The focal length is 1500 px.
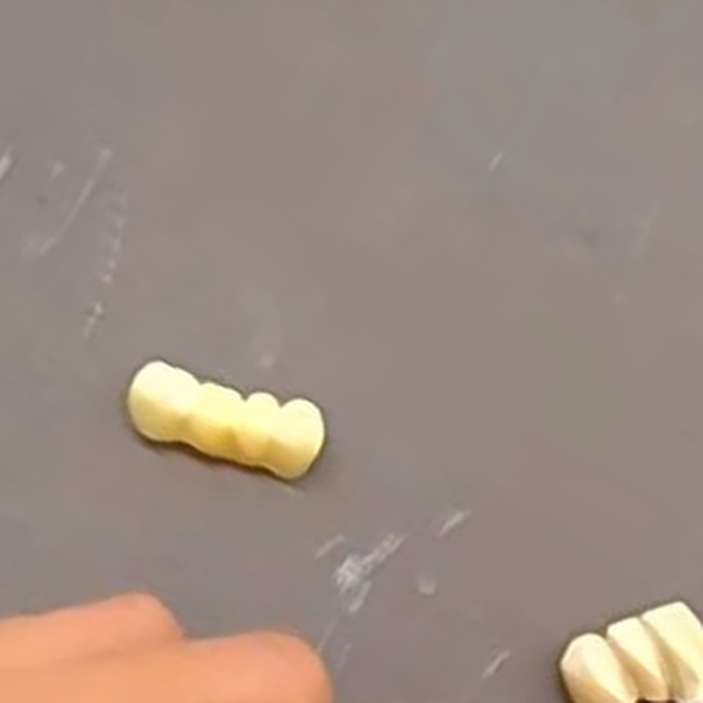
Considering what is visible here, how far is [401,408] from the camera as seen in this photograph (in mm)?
221

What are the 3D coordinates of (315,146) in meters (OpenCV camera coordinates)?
(-0.006, -0.032, 0.240)

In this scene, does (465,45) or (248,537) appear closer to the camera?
(248,537)

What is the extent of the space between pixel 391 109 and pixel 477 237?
2.7 cm

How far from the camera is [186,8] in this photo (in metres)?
0.250

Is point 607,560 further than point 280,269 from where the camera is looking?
No

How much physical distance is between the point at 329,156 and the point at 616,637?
0.290 ft

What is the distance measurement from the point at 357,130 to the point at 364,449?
0.178 ft

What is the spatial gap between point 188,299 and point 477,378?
46 millimetres

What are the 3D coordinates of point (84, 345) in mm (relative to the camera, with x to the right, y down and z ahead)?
(-40, -1, 227)

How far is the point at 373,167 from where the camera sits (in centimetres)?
23.8

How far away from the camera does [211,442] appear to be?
8.49 inches

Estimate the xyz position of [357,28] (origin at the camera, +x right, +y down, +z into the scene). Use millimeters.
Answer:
(1, -53, 249)

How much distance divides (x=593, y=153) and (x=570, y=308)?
2.7cm

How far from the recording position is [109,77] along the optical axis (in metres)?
0.244

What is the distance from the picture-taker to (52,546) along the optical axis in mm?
214

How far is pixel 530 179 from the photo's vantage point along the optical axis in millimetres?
234

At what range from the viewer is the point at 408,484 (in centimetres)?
21.5

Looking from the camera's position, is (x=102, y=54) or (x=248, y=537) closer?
(x=248, y=537)

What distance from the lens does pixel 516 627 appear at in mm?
206

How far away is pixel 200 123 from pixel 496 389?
0.065 m
